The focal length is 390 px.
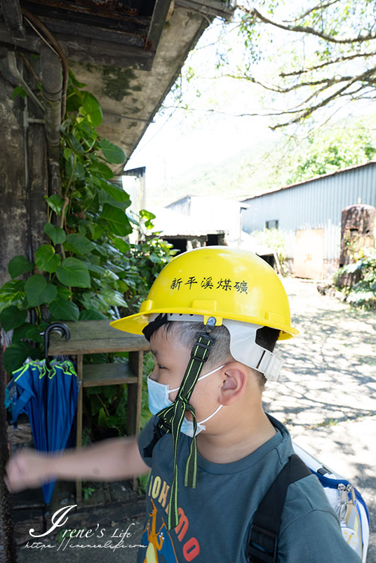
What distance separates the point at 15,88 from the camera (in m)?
2.62

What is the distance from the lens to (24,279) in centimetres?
293

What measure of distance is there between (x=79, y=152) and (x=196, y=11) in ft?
3.97

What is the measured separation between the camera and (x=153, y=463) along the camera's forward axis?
4.16 feet

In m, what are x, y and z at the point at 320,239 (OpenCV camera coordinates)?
(5.83, -1.85, 17.15)

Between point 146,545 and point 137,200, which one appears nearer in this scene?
point 146,545

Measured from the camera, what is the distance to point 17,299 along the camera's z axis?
259cm

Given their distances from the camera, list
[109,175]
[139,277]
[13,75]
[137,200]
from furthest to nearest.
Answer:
[137,200] → [139,277] → [109,175] → [13,75]

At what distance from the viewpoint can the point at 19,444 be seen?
2.78 m

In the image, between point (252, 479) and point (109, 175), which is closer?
point (252, 479)

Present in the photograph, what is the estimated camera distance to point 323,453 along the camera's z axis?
3404mm

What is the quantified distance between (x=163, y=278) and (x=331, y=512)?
0.74 meters

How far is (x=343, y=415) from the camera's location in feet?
13.8

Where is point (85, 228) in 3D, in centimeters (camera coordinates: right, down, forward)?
(-81, -42, 305)

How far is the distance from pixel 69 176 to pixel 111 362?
1.44 metres

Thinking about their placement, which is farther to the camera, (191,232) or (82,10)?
(191,232)

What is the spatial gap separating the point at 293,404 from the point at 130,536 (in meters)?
2.71

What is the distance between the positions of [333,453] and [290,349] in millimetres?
3611

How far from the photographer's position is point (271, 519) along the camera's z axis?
84cm

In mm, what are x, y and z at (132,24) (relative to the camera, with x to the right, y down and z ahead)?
(-304, -1402, 2121)

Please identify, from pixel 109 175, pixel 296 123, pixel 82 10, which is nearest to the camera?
pixel 82 10

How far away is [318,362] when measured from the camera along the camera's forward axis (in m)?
6.20

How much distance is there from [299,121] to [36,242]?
7.95 meters
